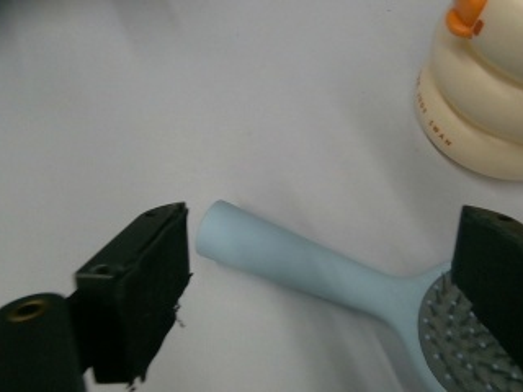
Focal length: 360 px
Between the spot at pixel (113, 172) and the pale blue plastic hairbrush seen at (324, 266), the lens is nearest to the pale blue plastic hairbrush seen at (324, 266).
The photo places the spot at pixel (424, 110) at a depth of 195 millimeters.
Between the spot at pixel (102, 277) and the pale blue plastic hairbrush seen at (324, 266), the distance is 122 millimeters.
